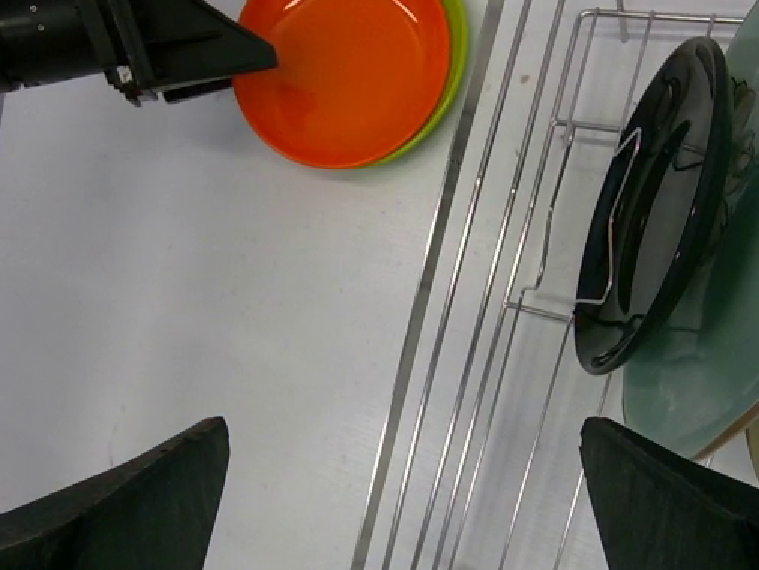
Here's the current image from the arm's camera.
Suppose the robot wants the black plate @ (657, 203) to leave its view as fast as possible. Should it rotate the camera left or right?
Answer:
left
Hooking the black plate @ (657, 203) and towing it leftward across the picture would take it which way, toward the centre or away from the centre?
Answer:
toward the centre
